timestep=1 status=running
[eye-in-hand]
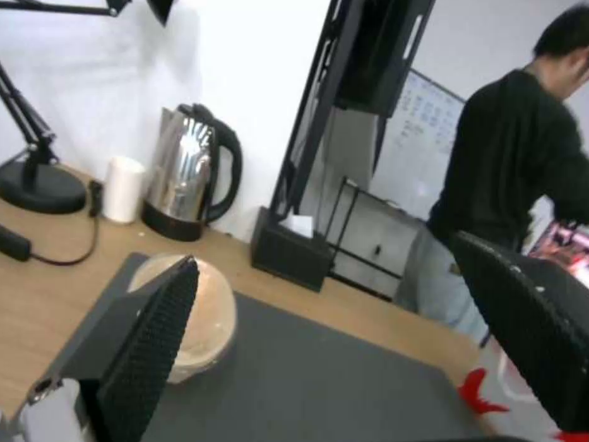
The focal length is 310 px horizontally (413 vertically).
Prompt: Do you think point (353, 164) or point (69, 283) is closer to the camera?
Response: Depth-wise, of point (353, 164) and point (69, 283), the nearer is point (69, 283).

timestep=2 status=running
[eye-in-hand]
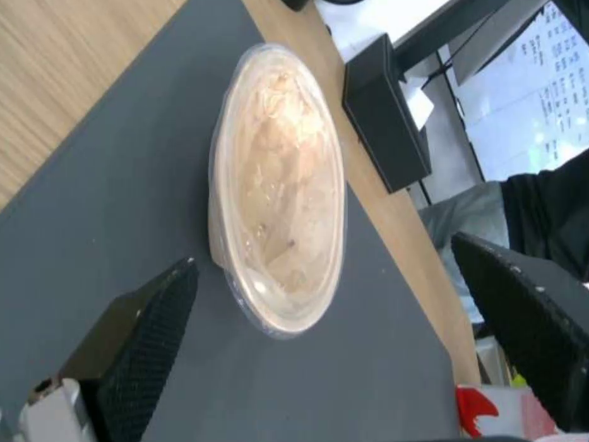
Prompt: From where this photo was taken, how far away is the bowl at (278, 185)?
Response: The bowl at (278, 185) sits 30.2 centimeters from the camera.

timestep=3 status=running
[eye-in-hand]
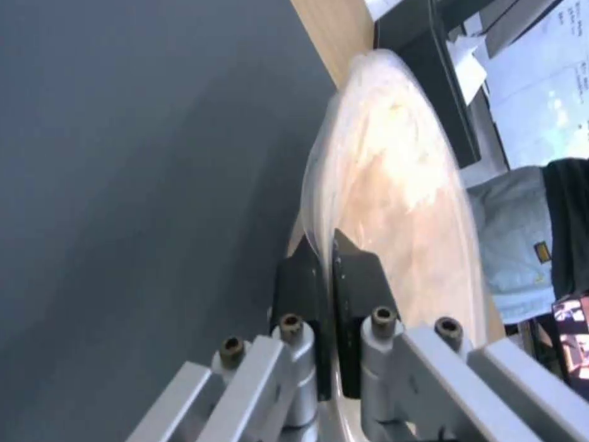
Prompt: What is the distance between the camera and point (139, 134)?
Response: In this image, the depth of point (139, 134) is roughly 15.7 centimeters.

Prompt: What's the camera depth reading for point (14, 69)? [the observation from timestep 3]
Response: Point (14, 69) appears at a camera distance of 12.2 centimeters.

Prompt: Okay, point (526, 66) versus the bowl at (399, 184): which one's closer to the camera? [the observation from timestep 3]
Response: Of point (526, 66) and the bowl at (399, 184), the lower depth value goes to the bowl at (399, 184).

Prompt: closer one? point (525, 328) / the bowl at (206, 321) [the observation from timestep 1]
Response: Between point (525, 328) and the bowl at (206, 321), the one closer to the camera is point (525, 328).

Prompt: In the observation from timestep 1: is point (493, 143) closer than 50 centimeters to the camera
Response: no

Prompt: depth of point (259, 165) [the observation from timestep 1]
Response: In camera coordinates, point (259, 165) has a depth of 84.2 centimeters.

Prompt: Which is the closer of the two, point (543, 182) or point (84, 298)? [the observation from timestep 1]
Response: Between point (543, 182) and point (84, 298), the one more in the foreground is point (84, 298).

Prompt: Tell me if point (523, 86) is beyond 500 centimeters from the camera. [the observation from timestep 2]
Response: no

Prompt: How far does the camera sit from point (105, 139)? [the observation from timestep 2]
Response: In camera coordinates, point (105, 139) has a depth of 21.5 centimeters.

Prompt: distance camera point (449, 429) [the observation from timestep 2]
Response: In camera coordinates, point (449, 429) has a depth of 64.4 centimeters.

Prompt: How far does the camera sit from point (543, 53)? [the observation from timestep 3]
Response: The depth of point (543, 53) is 222.5 centimeters.

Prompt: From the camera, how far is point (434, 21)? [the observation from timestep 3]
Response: Point (434, 21) appears at a camera distance of 41.8 centimeters.

